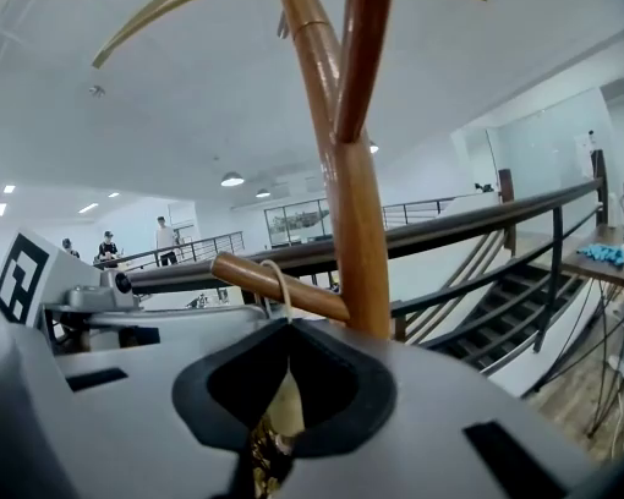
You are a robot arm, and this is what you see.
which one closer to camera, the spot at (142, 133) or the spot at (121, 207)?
The spot at (142, 133)

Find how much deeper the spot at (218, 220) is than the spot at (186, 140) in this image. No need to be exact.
2.3 m

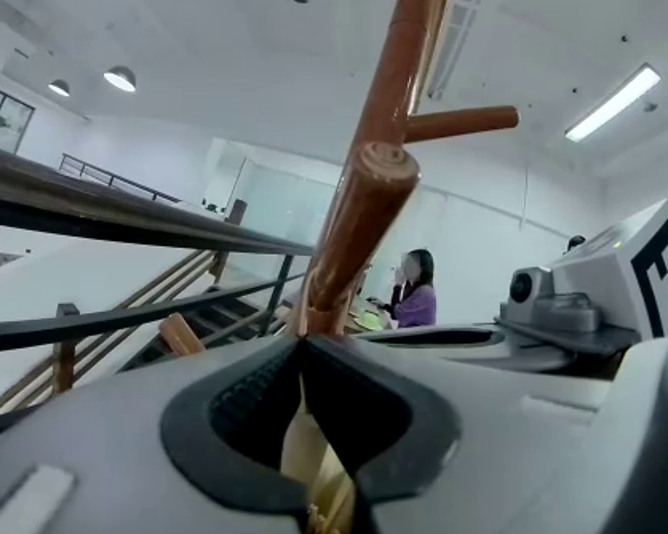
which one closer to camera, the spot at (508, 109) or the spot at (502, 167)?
The spot at (508, 109)

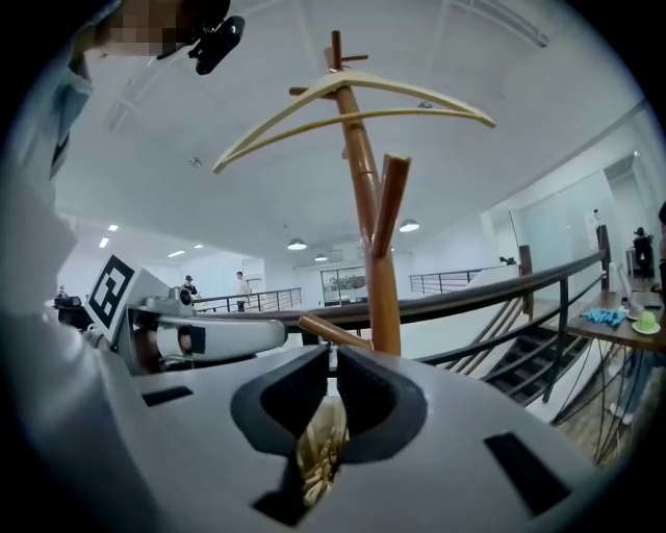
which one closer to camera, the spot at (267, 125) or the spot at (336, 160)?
The spot at (267, 125)

